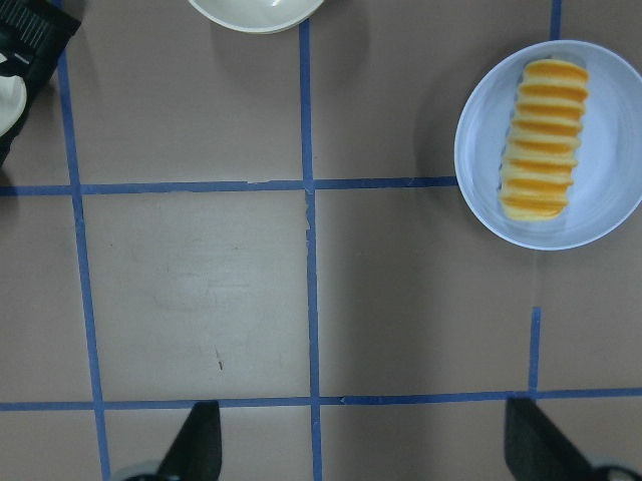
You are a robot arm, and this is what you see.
### Tell me the distance from the viewpoint to the bread.
42.9 centimetres.

### In the picture from the camera on the wrist, what's the up/down difference between the bread and the gripper's direction line?
Up: 10.4 centimetres.

### Is the bread found on the right side of the jaws from the camera's view? (Y/N)
Y.

